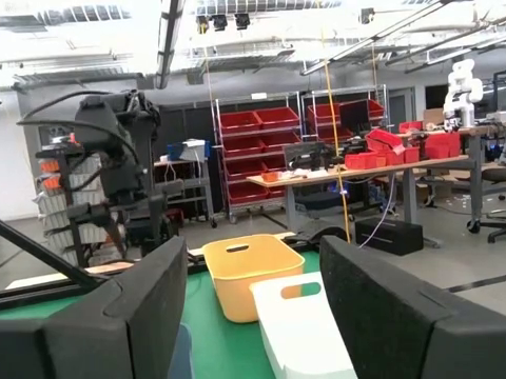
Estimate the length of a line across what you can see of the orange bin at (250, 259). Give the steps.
Physical span: about 14.0 cm
Edge pixels: (215, 287), (302, 258)
Span in pixels = sqrt((302 - 215)^2 + (287 - 258)^2) = 92 px
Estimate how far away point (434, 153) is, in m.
2.645
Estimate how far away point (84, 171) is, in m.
2.539
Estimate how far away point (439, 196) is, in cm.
374.1
